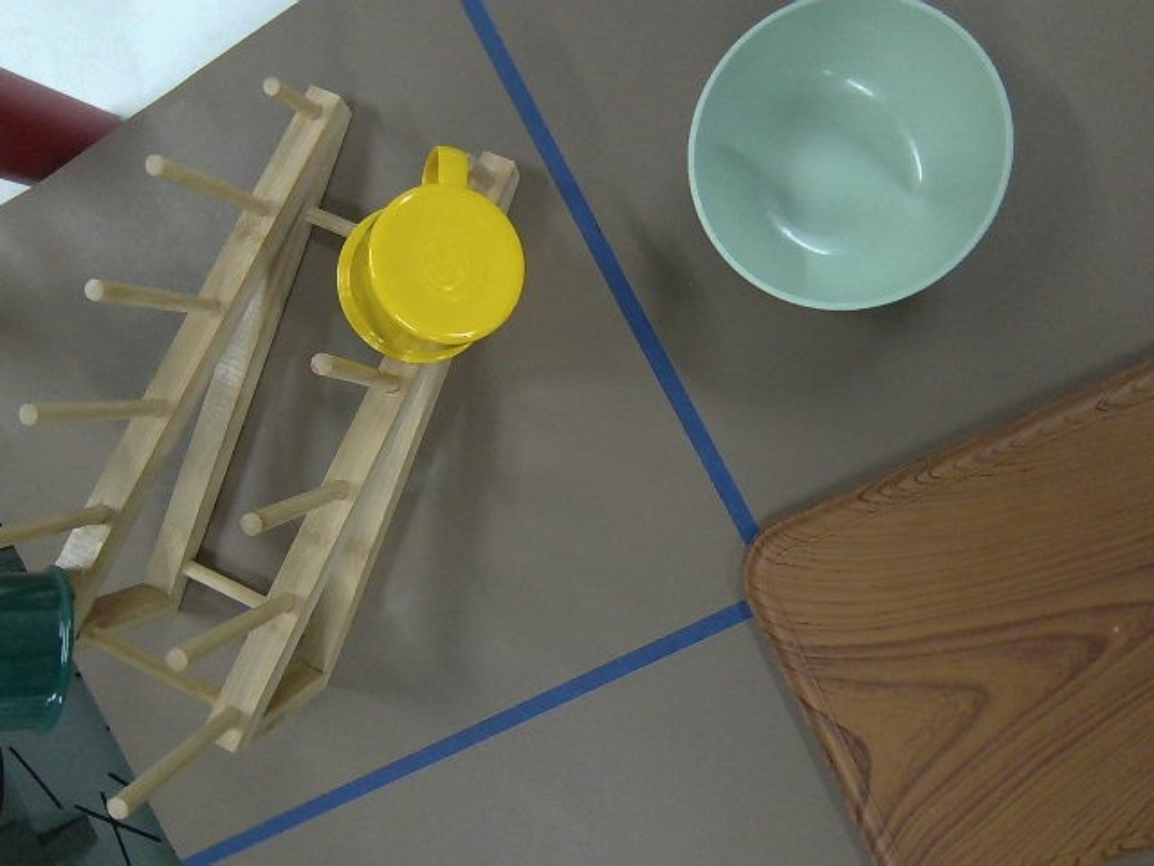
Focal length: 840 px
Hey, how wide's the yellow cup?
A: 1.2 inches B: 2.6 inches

B

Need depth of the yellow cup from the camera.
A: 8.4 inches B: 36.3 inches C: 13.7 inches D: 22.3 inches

C

